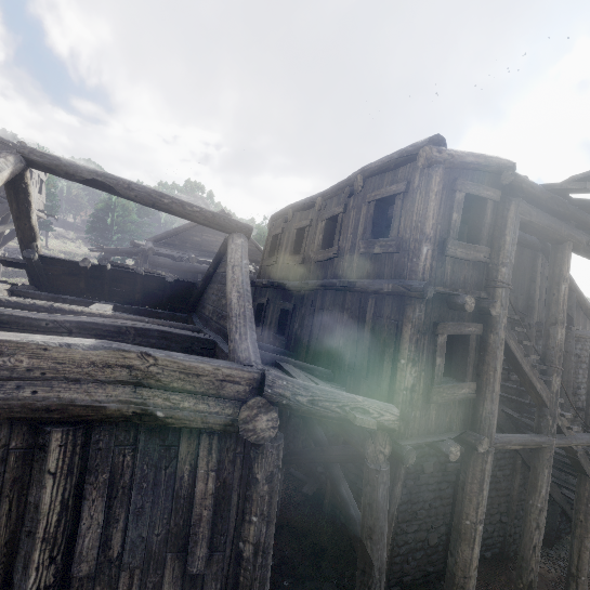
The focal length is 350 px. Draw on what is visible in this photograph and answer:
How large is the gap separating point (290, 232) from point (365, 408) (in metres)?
8.36

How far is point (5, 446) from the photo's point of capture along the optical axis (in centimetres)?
369

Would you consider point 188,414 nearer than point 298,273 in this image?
Yes

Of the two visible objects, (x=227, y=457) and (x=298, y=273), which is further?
(x=298, y=273)

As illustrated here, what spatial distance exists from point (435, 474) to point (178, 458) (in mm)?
7900

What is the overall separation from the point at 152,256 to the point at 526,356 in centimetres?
1771

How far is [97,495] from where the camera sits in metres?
3.94

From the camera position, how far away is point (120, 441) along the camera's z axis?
4.08 m

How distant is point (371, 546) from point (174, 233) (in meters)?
20.2

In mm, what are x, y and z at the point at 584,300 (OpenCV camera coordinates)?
(10620, 201, 12123)

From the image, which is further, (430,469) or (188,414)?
(430,469)

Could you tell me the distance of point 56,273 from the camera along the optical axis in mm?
10550

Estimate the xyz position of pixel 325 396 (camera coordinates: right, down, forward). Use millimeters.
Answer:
(448, 1468, 4946)

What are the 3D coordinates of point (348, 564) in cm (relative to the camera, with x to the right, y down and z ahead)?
(146, 734, 923)

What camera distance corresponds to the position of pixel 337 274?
8876 mm

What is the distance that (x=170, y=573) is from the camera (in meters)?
4.23

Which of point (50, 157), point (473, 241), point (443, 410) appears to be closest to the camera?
point (443, 410)

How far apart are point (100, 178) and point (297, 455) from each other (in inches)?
318

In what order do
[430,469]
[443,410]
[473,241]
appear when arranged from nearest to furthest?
[443,410], [473,241], [430,469]

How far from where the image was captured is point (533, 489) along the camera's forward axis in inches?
307

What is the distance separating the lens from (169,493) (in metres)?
4.25

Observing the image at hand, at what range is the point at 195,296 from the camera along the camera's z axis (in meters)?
11.3

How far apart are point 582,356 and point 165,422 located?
47.9 ft
